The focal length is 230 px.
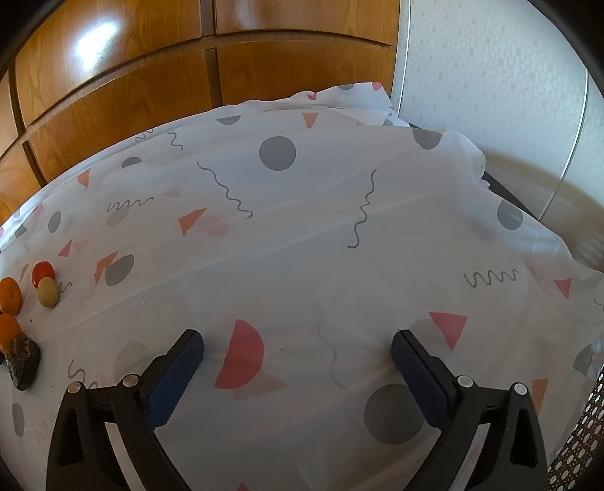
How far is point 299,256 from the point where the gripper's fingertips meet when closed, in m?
0.04

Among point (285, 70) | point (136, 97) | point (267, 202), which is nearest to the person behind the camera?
point (267, 202)

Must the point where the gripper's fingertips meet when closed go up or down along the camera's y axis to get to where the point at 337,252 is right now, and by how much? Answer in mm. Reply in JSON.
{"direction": "up", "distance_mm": 43}

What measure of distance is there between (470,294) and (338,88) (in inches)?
13.05

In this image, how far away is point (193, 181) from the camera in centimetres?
19.4

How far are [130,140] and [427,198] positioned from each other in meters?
0.42

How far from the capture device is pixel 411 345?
0.287ft

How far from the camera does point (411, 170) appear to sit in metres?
0.17

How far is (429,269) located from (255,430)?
139 mm

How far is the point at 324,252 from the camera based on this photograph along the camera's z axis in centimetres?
14.5

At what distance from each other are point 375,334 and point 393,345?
12 mm

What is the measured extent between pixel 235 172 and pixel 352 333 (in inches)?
6.31

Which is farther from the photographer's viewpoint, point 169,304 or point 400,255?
point 400,255

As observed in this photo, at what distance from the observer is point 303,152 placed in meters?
0.18

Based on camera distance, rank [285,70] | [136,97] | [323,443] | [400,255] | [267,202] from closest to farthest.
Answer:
1. [323,443]
2. [400,255]
3. [267,202]
4. [136,97]
5. [285,70]

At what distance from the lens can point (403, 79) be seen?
355mm

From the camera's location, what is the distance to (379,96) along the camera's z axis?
276 mm

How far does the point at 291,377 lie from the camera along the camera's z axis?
0.10 m

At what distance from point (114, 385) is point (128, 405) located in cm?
6.8

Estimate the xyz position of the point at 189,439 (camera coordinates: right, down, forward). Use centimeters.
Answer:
(-5.0, 8.1, 7.6)

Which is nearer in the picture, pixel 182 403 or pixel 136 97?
pixel 182 403

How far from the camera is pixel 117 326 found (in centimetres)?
11.0

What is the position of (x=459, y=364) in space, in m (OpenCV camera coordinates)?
(0.090, 0.056, 0.096)

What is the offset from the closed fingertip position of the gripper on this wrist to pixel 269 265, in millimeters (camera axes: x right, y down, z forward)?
(-17, -35, 10)

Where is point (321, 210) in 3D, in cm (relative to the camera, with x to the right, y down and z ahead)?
(1.9, -3.9, 16.9)

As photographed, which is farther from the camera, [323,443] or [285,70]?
[285,70]

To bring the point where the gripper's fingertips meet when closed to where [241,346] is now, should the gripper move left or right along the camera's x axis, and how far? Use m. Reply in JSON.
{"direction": "left", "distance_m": 0.029}
